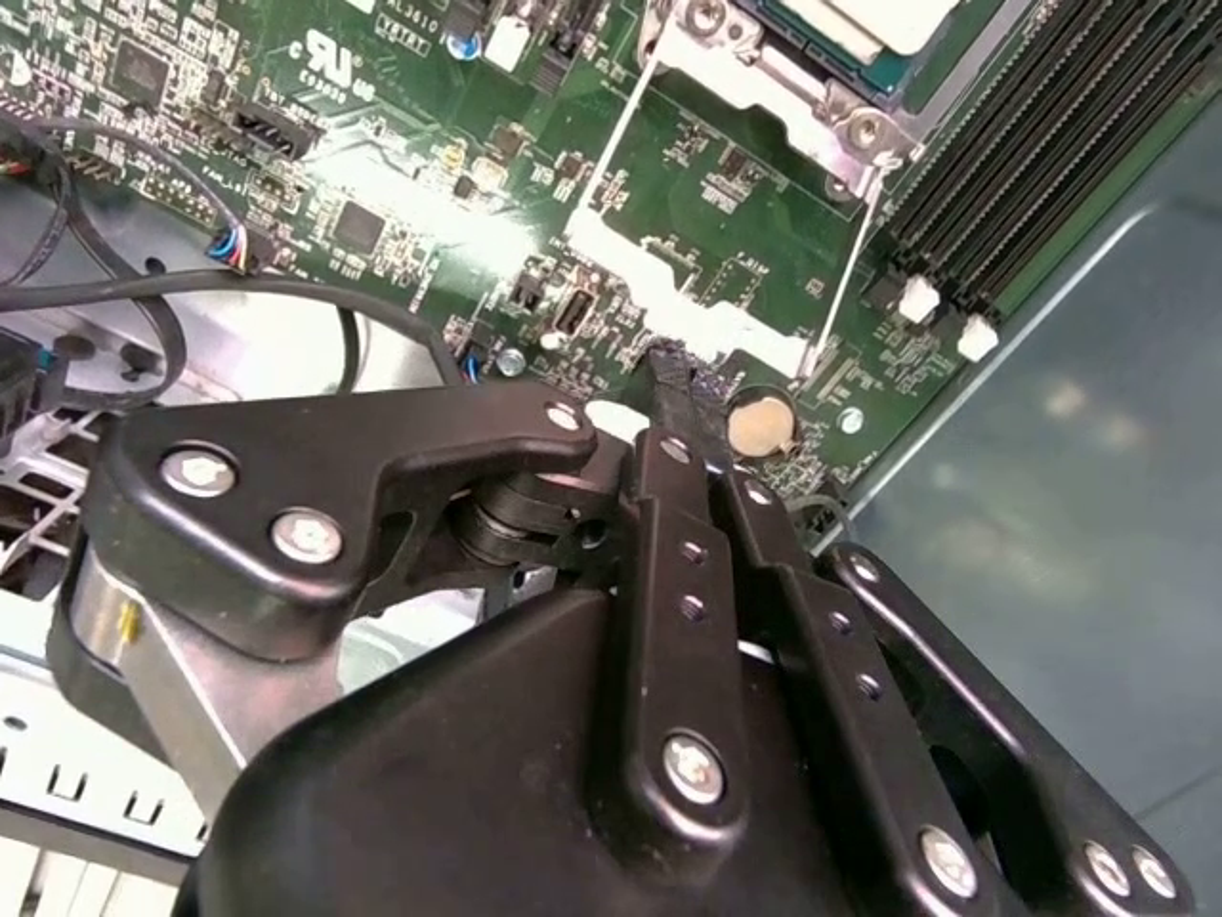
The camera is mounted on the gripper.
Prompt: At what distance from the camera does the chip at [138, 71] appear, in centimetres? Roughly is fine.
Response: 18 centimetres

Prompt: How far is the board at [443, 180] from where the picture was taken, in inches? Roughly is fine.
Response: 7 inches

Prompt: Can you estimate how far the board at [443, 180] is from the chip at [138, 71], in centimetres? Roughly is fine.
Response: 7 centimetres

